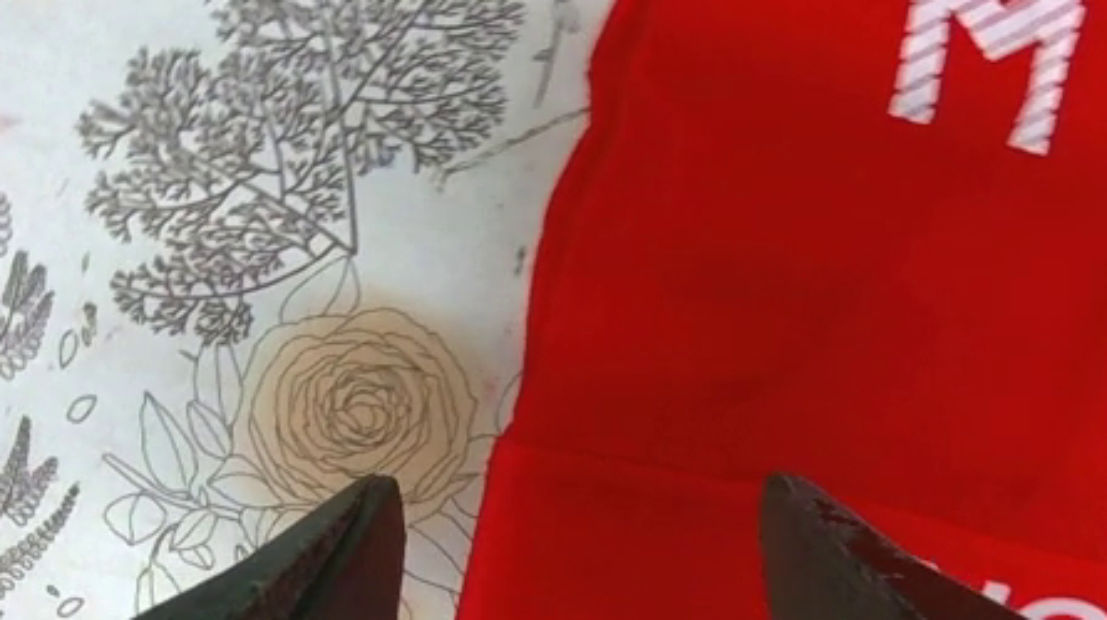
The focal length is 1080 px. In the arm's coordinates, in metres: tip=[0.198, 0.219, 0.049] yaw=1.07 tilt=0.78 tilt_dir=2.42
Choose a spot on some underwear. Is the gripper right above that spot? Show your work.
Underwear: at (1011, 209)
Where the gripper would land: (540, 456)
Error right in the picture ≈ 0.088 m
Error up in the picture ≈ 0.041 m
Picture right, in the arm's axes = (cos(yaw), sin(yaw)) = (cos(1.07), sin(1.07)) = (0.480, 0.877)
Picture up, in the arm's axes = (-sin(yaw), cos(yaw)) = (-0.877, 0.480)
Move = error right × picture right + error up × picture up = 0.088 × (0.480, 0.877) + 0.041 × (-0.877, 0.480) = (0.006, 0.097) m
New position = tip + move = (0.198, 0.219) + (0.006, 0.097) = (0.204, 0.316) m
Distance to move = √(0.006² + 0.097²) = 0.097 m
Lined up (within 0.02 m)? 0.097 ≥ 0.02, so no
